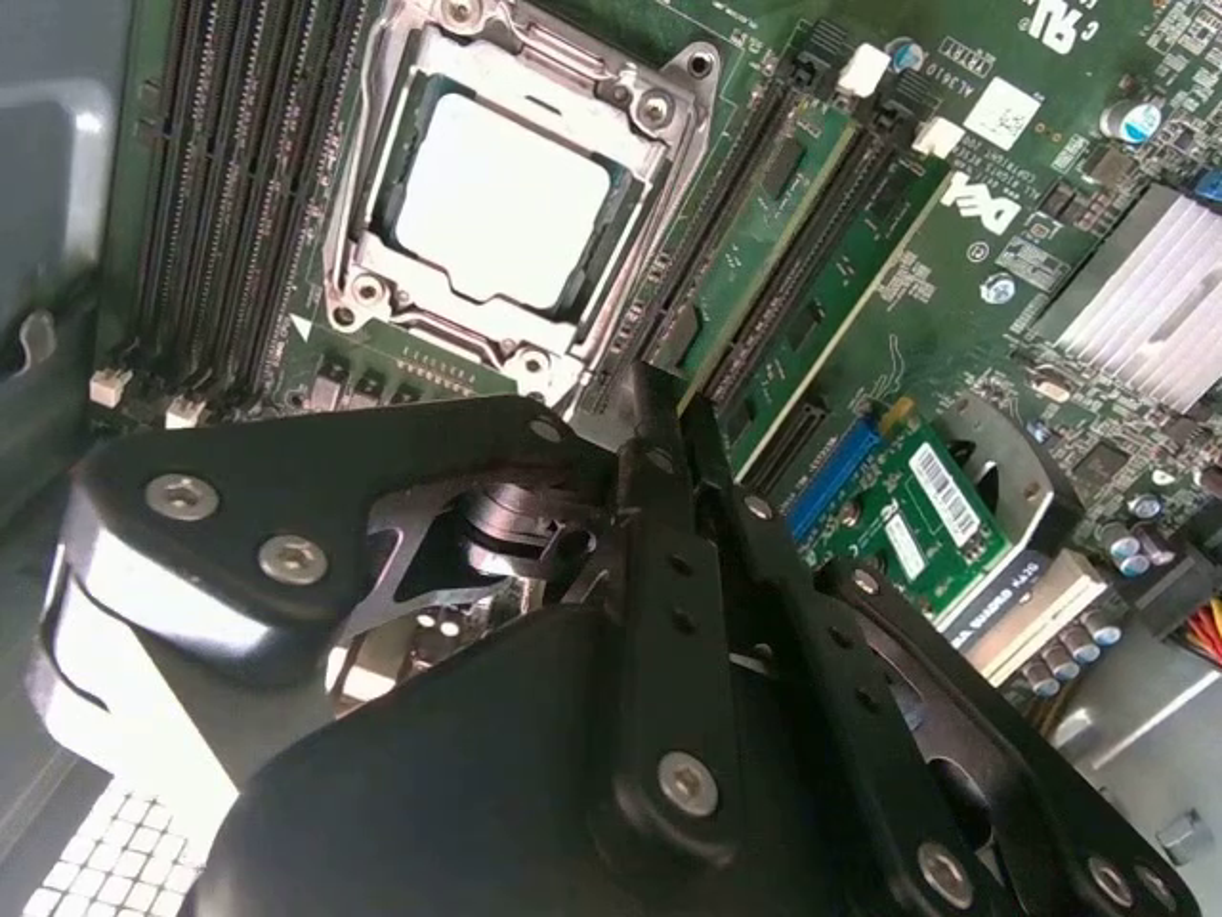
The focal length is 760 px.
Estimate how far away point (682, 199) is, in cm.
18.1
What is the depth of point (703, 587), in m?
0.093
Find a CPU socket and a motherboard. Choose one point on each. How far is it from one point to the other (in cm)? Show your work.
CPU socket: at (524, 163), depth ≈ 17.3 cm
Motherboard: at (909, 230), depth ≈ 15.2 cm
Gap across the image ≈ 8.3 cm
Depth gap = 17.3 − 15.2 = 2.1 cm
Distance = √(gap across the image² + depth gap²) = √(8.3² + 2.1²) = 8.6 cm
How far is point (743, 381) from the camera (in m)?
0.202
